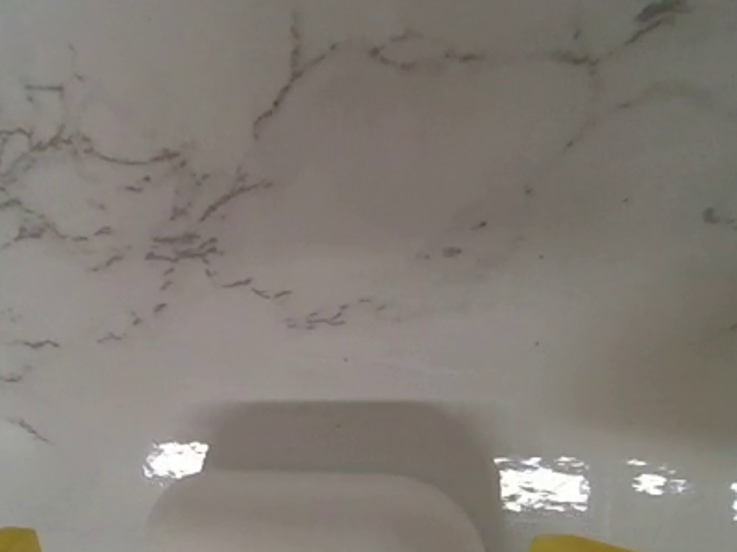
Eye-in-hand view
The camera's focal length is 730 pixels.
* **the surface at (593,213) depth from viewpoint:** 11cm
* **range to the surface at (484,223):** 11cm
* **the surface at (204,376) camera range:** 13cm
